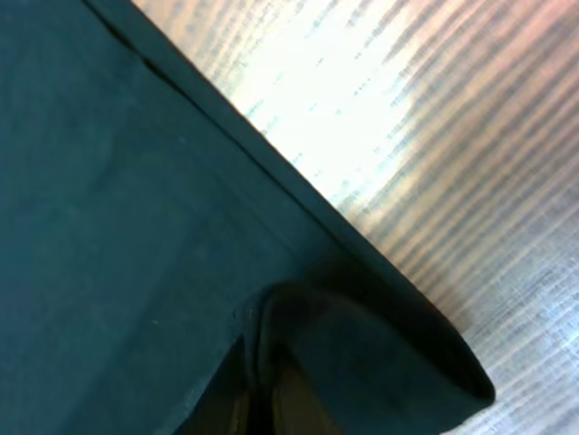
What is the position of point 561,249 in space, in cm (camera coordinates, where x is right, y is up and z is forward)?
(8.8, -1.0, 13.3)

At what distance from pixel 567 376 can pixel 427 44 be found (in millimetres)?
122

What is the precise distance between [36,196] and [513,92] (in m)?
0.206

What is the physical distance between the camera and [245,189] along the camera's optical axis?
0.156 meters

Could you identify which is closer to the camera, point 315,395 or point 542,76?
point 315,395

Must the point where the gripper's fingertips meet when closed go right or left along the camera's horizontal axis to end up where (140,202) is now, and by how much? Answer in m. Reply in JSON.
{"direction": "left", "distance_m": 0.059}

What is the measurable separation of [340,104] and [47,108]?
13.7 cm

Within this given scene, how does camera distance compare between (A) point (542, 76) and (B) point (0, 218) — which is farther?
(B) point (0, 218)

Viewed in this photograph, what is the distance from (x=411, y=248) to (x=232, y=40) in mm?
103

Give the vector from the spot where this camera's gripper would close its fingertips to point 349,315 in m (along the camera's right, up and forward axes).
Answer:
(0.030, -0.004, 0.062)

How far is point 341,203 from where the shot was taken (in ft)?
0.487

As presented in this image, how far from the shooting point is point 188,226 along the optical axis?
0.165 meters

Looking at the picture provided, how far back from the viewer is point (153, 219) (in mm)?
169

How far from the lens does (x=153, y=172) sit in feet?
0.541

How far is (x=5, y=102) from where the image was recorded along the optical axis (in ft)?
0.591

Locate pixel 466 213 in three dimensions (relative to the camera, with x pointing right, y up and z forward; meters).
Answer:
(0.060, 0.001, 0.138)

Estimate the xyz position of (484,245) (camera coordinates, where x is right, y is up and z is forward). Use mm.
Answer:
(66, -10, 139)

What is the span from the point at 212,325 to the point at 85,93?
11.9cm

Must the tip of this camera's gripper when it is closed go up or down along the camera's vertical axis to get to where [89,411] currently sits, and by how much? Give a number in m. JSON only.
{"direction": "down", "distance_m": 0.074}

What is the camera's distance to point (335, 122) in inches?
5.65

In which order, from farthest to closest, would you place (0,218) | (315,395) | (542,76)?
(0,218), (542,76), (315,395)

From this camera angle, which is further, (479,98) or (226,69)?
(226,69)

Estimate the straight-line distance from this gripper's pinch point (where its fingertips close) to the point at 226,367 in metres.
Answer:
0.022

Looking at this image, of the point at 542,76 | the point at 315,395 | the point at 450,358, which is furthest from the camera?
the point at 450,358

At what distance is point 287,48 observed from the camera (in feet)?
0.469

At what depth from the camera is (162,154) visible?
0.163 meters

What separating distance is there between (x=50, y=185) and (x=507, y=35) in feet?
0.644
